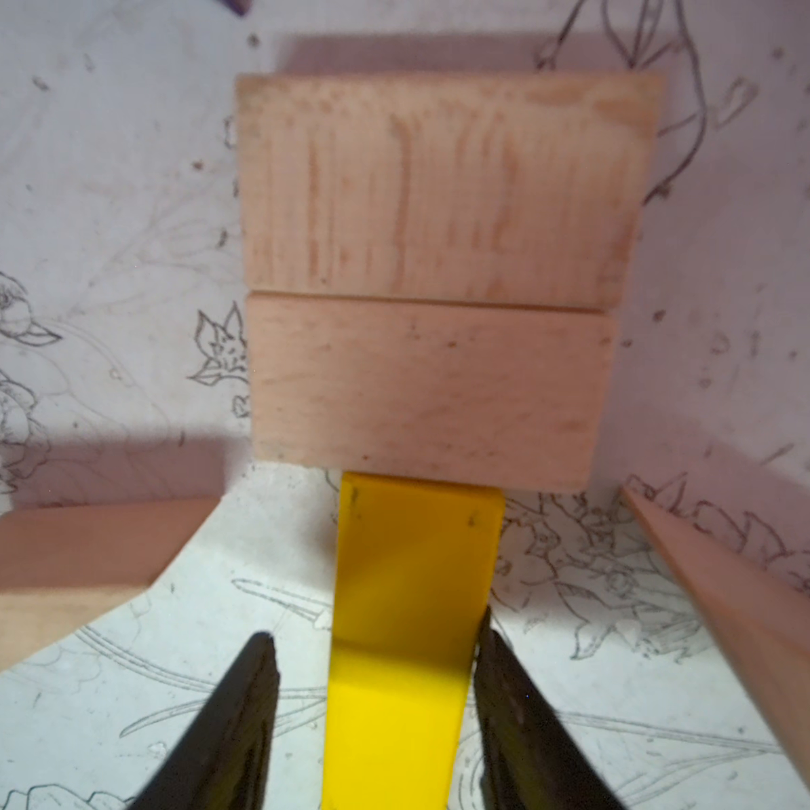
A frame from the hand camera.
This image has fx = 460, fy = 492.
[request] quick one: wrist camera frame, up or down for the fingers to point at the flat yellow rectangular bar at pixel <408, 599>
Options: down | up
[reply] up
